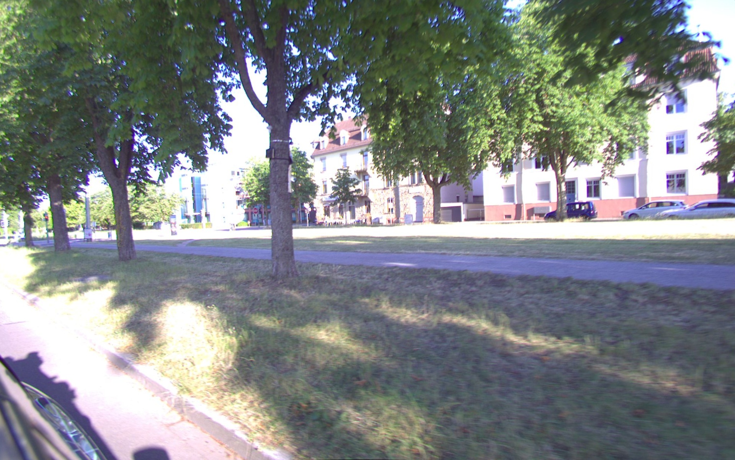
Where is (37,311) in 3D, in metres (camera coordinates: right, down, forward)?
(-6.43, 1.59, 7.57)

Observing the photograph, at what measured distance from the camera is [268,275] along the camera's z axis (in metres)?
8.50

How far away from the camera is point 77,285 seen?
977 cm

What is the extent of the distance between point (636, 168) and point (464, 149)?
65.5ft

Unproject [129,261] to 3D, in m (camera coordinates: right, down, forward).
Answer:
(-8.30, 1.13, 13.68)

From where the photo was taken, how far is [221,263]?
11727 millimetres

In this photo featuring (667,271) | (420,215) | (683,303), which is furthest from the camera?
(420,215)

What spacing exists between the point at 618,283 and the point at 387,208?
48.5 meters

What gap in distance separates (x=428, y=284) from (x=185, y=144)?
5.50 meters

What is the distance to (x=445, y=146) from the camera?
1040 cm

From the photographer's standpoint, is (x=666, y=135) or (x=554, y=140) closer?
(x=554, y=140)

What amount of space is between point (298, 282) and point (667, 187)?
3840 cm

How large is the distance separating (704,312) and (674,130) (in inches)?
1478

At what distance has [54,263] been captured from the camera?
14772 millimetres

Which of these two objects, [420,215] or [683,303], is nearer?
[683,303]

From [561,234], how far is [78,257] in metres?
22.6

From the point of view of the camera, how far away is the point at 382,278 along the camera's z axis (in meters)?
7.27

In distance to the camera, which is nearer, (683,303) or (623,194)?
(683,303)

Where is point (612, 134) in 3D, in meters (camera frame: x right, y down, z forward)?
(14.76, -5.38, 22.50)

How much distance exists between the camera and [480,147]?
23.9 m

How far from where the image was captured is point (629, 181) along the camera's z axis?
35.0m

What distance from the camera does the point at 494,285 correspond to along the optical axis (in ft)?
20.2

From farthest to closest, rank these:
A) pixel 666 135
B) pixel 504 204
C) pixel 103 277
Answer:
pixel 504 204 → pixel 666 135 → pixel 103 277
